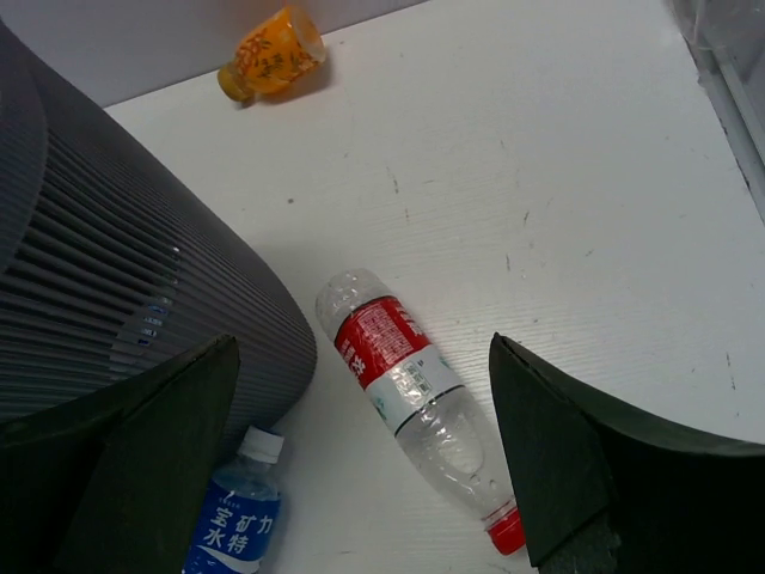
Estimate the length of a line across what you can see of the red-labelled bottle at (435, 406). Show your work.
True size ≈ 6.0 cm
Edge pixels: (394, 436), (464, 386)
Apparent size = √((464 − 394)² + (436 − 386)²) = 86 px
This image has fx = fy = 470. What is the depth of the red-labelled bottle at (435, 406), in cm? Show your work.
Depth = focal length × true size / apparent size = 470 × 6.0 / 86 = 32.8 cm
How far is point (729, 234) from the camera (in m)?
0.349
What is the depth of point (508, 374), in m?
0.127
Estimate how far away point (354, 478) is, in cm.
37.2
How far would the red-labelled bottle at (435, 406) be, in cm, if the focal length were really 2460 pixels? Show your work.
Depth = focal length × true size / apparent size = 2460 × 6.0 / 86 = 171.6 cm
